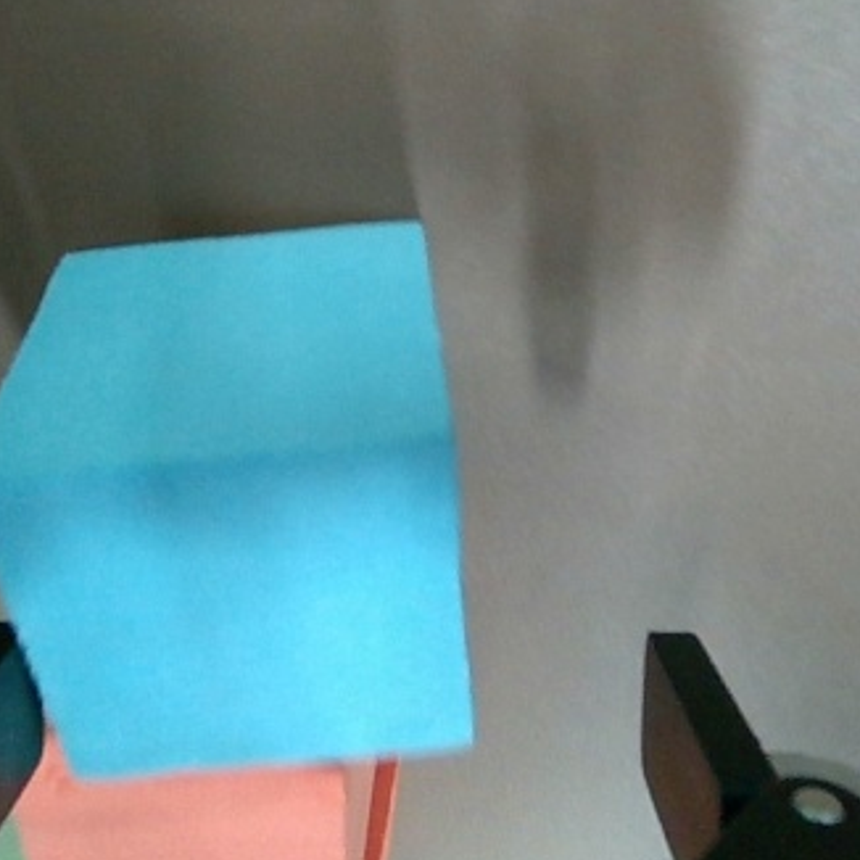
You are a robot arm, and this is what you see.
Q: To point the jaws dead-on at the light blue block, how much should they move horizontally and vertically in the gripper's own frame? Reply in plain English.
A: The alignment correction needed for the light blue block in the gripper frame is 1.2 cm left and 4.5 cm up.
